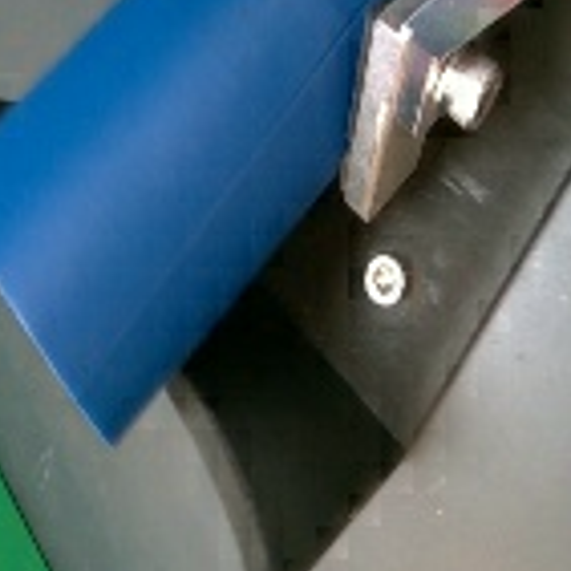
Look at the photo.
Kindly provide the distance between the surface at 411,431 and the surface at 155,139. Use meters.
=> 0.091 m
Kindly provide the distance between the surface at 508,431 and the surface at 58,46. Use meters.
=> 0.178 m
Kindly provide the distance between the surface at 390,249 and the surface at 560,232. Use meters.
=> 0.039 m
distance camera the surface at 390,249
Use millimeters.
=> 165 mm
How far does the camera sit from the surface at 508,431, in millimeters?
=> 161 mm
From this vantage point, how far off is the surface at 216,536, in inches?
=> 8.1 in
